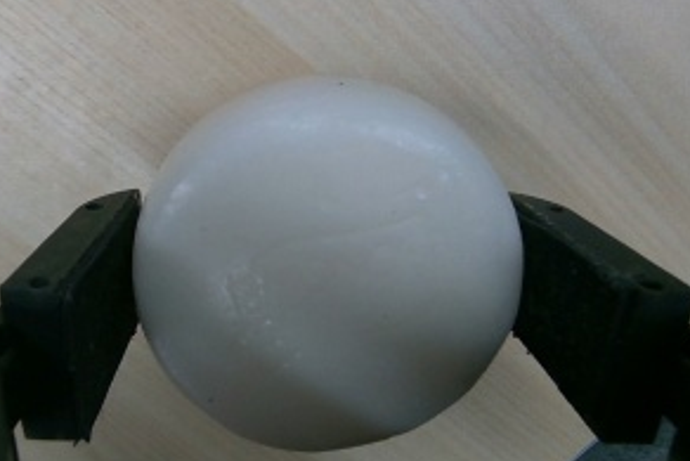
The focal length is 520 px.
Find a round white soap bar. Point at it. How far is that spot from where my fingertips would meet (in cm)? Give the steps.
Where the fingertips would meet: pixel (313, 221), depth ≈ 11.2 cm
Round white soap bar: pixel (327, 239), depth ≈ 7.0 cm
Forward = object depth − fingertip depth = 7.0 − 11.2 = -4.2 cm
Right of the fingertips ≈ -0.1 cm
Down from the fingertips ≈ 0.0 cm
Total distance = √(forward² + right² + down²) = √((-4.2)² + (-0.1)² + 0.0²) = 4.2 cm
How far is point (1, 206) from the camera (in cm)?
13.2
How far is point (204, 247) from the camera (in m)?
0.072
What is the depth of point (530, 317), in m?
0.084
